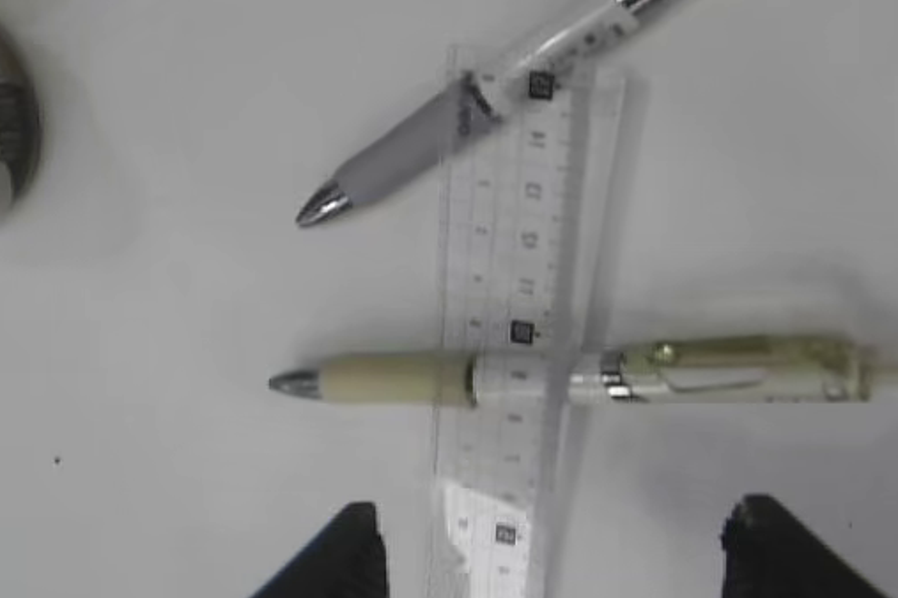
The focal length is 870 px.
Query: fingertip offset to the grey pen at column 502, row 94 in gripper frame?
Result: Left by 8 mm, up by 44 mm and forward by 95 mm.
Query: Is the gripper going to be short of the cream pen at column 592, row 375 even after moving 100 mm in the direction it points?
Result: No.
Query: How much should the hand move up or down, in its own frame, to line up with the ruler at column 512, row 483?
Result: Down by 44 mm.
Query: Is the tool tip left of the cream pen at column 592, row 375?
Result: Yes.
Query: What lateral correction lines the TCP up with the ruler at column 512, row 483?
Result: Left by 7 mm.
